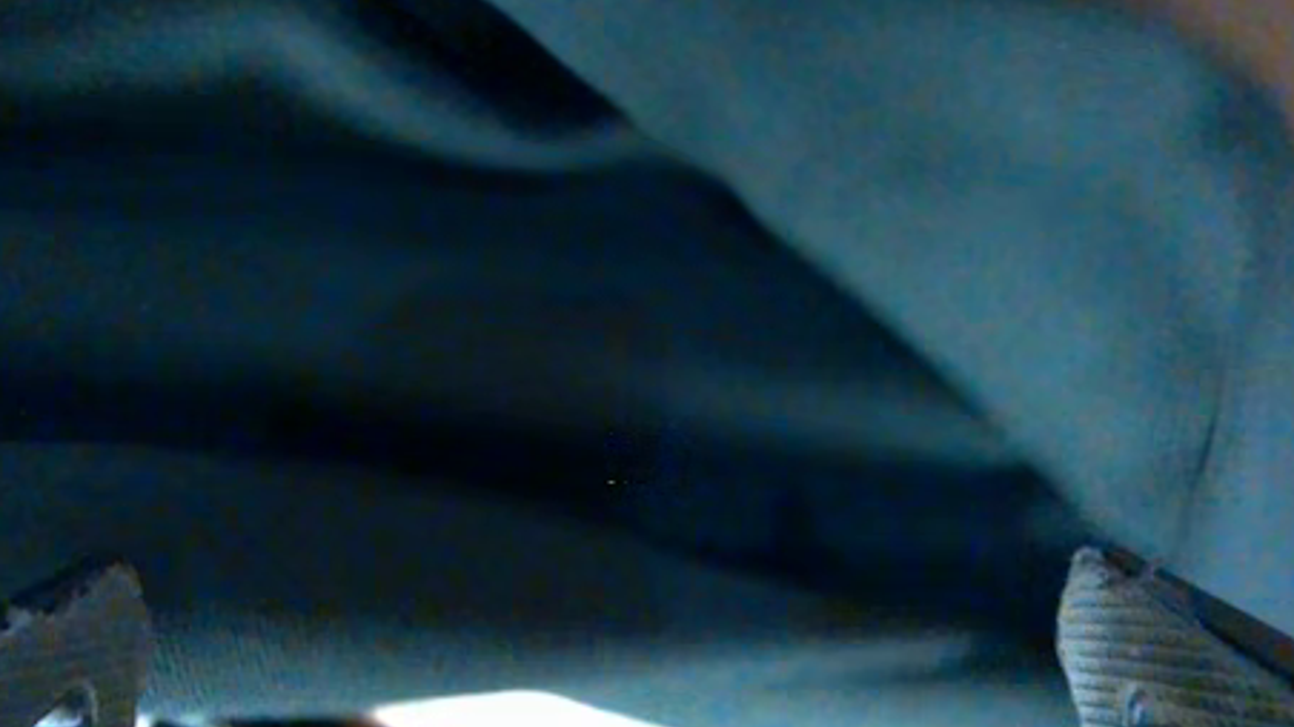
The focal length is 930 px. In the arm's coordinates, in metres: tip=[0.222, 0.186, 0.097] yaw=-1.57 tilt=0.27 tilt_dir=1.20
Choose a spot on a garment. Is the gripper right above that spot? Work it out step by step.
Garment: at (150, 198)
Spot straight below the gripper: (728, 285)
Offset right in the picture: about -0.119 m
Offset up in the picture: about 0.017 m
Picture right, in the arm's axes = (cos(yaw), sin(yaw)) = (cos(-1.57), sin(-1.57)) = (0.001, -1.000)
Picture up, in the arm's axes = (-sin(yaw), cos(yaw)) = (1.000, 0.001)
Move = offset right * picture right + offset up * picture up = -0.119 * (0.001, -1.000) + 0.017 * (1.000, 0.001) = (0.017, 0.119) m
Target = tip + move = (0.222, 0.186) + (0.017, 0.119) = (0.239, 0.305) m
Distance to move = sqrt(0.017^2 + 0.119^2) = 0.120 m
Lined up (within 0.02 m)? 0.120 >= 0.02, so no
